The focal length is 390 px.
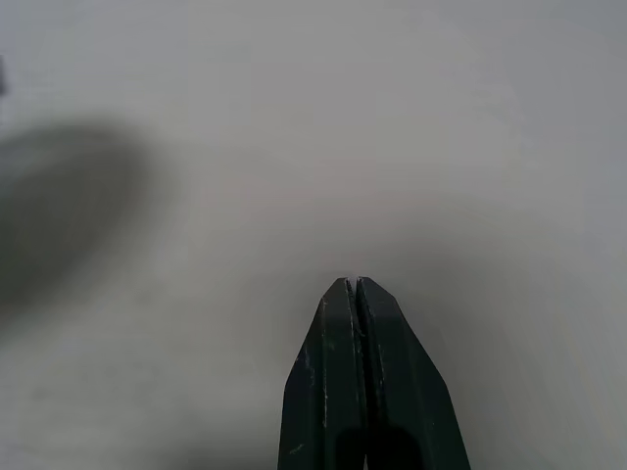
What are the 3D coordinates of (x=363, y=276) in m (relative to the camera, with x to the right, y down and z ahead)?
(0.014, 0.011, 0.098)

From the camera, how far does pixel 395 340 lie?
0.233 ft

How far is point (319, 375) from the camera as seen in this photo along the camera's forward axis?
66 millimetres

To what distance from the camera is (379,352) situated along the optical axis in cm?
7.0

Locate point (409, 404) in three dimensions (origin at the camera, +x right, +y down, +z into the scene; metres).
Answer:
(0.016, 0.028, 0.062)

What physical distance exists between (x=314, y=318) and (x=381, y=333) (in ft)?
0.046

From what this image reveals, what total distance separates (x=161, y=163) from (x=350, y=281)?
80mm

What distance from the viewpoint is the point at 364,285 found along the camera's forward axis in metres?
0.091

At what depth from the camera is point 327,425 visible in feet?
0.198

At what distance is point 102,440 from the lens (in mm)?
83

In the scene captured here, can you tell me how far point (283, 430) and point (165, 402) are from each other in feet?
0.123

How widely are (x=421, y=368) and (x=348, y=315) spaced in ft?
0.056

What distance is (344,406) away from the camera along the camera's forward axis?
0.062 meters

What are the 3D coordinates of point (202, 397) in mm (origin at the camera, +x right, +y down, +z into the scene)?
(-24, 37, 87)

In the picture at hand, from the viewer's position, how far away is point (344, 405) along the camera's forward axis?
6.3 cm

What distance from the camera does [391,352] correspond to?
0.069 meters
